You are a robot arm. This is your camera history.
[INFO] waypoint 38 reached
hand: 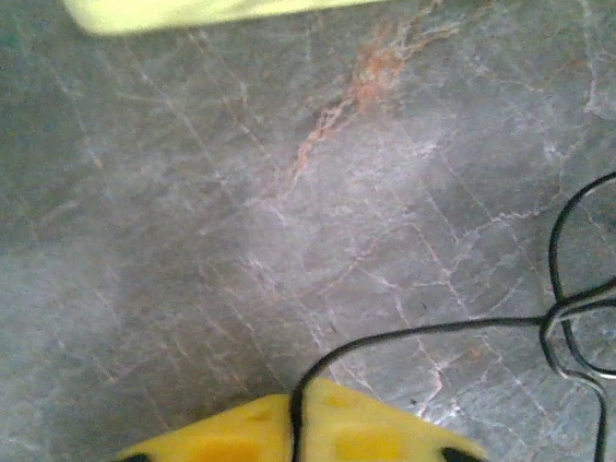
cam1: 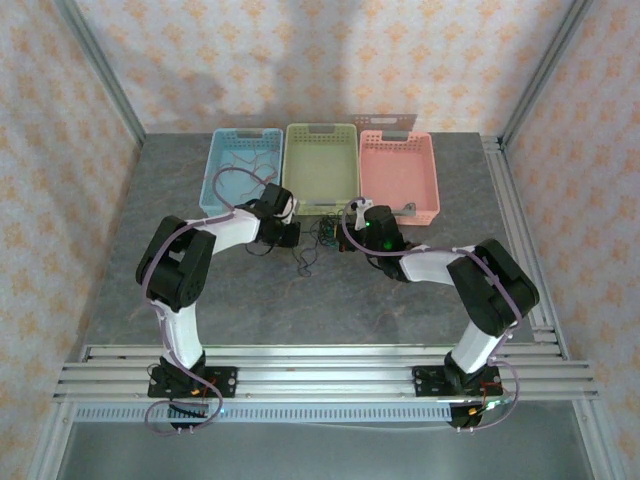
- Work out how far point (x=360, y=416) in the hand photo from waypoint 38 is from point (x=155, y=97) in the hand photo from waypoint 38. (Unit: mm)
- 72 millimetres
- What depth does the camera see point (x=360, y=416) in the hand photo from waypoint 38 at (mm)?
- 74 millimetres
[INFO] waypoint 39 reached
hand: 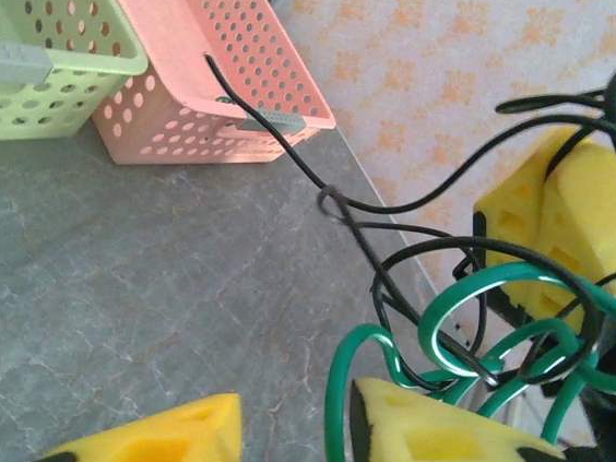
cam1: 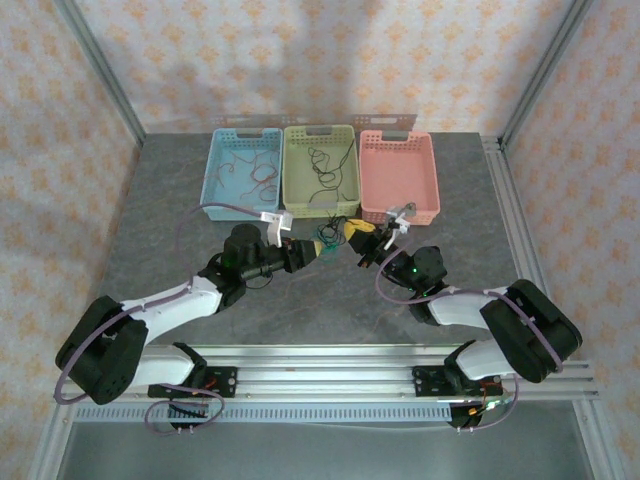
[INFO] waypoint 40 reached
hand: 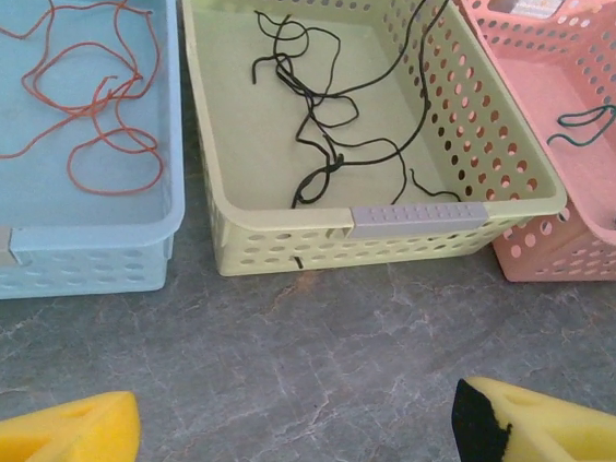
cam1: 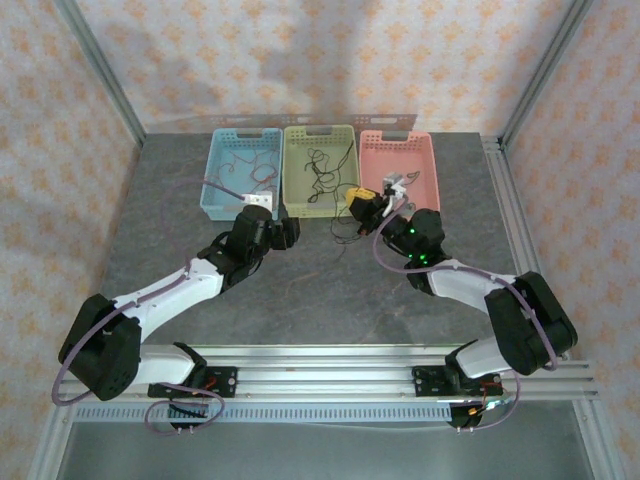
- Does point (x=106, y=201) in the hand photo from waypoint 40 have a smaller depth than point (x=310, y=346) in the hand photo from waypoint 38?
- nope
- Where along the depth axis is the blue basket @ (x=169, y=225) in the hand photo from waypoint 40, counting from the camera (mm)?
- 178 millimetres
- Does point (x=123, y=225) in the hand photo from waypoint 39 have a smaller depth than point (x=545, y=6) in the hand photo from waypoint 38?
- nope
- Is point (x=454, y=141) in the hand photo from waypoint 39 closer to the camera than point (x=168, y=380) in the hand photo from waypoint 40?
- nope
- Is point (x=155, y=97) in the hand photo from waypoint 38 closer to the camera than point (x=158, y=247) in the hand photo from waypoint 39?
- yep
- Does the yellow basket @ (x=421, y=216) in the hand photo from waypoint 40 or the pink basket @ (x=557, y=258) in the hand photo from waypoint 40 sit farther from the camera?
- the pink basket
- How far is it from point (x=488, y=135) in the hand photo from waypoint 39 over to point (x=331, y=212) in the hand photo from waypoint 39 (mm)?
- 310 millimetres
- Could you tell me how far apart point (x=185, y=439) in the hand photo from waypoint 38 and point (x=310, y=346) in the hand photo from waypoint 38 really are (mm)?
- 37 millimetres
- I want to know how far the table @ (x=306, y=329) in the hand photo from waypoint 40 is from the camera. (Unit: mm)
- 260 millimetres
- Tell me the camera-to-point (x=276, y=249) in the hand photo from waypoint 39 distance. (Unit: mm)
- 392 millimetres
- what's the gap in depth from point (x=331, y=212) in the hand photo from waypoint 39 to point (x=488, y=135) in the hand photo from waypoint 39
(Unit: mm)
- 157 millimetres
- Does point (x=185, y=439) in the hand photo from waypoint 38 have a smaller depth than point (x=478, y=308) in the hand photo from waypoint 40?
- yep
